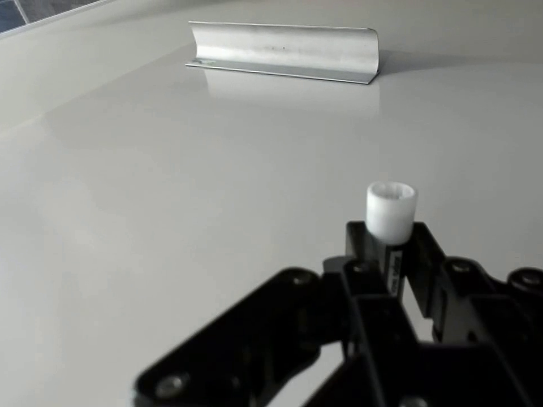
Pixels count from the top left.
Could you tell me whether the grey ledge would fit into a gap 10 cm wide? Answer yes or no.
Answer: Yes.
